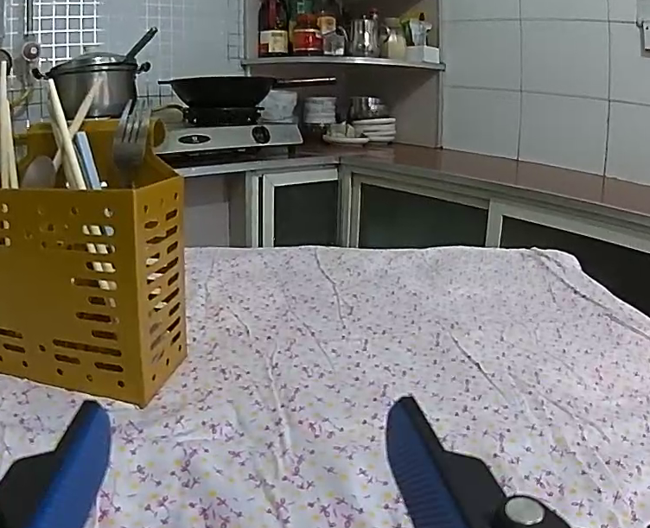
* **the slotted yellow utensil holder located at (72, 282) z-depth:** 28.4 centimetres.
* **the spot at pixel (272, 432) z-depth:** 28.3 centimetres.
* **the spot at pixel (474, 66) z-depth:** 177.4 centimetres.
* **the spot at pixel (362, 397) z-depth:** 32.1 centimetres.
